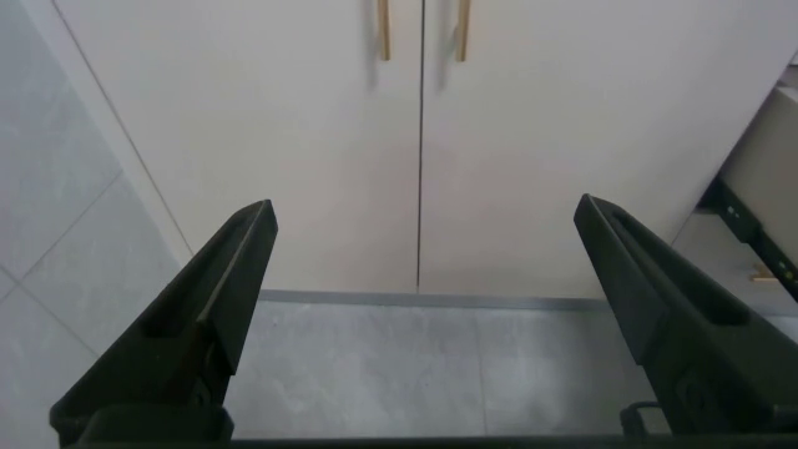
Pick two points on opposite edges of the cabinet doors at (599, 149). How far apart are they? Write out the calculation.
Actual size ≈ 37.4 cm
Edges: (423, 149), (730, 149)
Size in the image = 730 − 423 = 307 px
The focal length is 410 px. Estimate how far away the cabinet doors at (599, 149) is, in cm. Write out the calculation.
Distance = focal length × actual size / size in the image = 410 × 37.4 / 307 = 49.9 cm
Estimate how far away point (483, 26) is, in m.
0.406
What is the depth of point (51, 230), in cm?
48.0
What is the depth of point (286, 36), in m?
0.426
